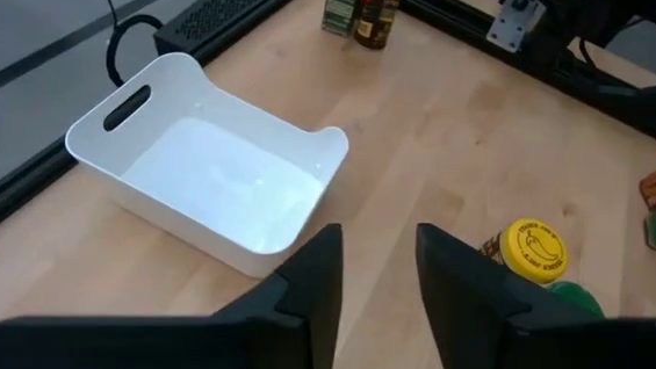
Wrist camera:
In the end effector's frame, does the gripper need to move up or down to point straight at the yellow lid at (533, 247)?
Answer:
It's down in the gripper's frame.
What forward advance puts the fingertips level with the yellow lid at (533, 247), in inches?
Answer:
About 5.8in along the axis.
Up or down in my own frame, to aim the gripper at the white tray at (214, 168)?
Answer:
Move the gripper down.
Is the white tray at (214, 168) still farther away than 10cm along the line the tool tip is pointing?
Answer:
yes
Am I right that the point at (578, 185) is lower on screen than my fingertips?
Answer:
No.
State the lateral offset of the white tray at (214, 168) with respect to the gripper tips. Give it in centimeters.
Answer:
Best guess: 14.0cm left.
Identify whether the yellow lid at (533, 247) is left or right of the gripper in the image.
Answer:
The answer is right.
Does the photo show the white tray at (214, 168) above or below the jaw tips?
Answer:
In the photo, the white tray at (214, 168) is above the jaw tips.
